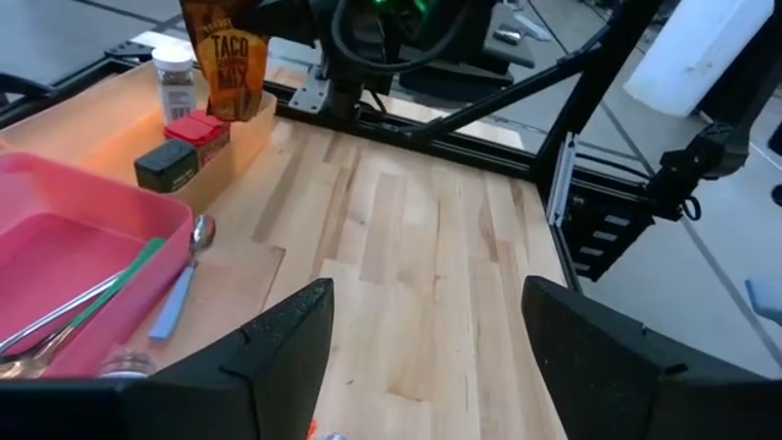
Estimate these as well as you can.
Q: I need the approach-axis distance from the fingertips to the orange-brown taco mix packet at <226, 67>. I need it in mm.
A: 315 mm forward.
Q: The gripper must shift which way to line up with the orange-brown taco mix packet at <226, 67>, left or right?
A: Left, that's it.
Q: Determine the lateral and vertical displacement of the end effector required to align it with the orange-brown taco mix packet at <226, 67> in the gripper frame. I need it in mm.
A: It's 175 mm left and 67 mm up in the gripper's frame.
